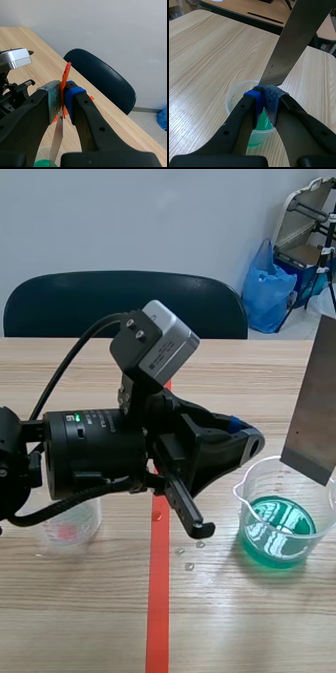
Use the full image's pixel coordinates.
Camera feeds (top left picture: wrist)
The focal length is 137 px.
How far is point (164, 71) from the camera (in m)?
1.325
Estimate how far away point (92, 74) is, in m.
0.694
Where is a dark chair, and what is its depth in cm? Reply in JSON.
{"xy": [105, 76], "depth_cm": 66.6}
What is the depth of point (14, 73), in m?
0.543
